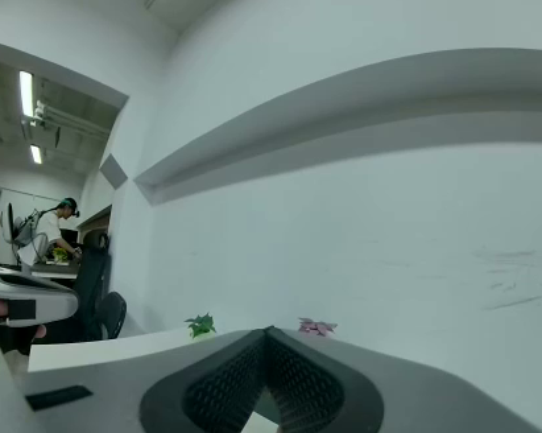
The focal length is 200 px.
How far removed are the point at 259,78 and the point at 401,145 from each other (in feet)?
1.58

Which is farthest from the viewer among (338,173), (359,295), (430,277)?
(338,173)

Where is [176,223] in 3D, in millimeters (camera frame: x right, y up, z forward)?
(-513, -35, 1011)

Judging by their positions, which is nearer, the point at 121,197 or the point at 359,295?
the point at 359,295

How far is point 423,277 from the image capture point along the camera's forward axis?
37.9 centimetres

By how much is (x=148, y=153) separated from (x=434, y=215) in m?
1.36

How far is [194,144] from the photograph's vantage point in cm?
78.6

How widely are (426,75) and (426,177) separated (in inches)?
10.12

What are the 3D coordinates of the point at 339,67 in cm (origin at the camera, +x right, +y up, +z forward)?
(17.0, 37.1, 42.3)

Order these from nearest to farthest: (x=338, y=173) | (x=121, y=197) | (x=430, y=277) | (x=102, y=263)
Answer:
(x=430, y=277) → (x=338, y=173) → (x=102, y=263) → (x=121, y=197)

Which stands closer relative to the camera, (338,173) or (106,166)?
(338,173)

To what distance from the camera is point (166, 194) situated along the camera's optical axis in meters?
1.15

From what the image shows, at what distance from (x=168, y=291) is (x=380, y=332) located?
0.99 metres

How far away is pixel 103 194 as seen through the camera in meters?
1.99

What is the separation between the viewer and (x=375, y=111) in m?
0.52

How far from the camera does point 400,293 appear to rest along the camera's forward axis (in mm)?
401

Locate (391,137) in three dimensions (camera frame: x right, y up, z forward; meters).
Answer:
(0.328, 0.219, 0.485)

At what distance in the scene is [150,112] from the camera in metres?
1.28

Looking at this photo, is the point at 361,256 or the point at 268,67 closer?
the point at 361,256

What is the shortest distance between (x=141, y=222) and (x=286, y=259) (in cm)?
110.6

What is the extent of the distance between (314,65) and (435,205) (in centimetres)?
47.2

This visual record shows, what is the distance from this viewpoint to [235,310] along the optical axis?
0.66 meters

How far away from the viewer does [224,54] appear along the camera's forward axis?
2.588 feet
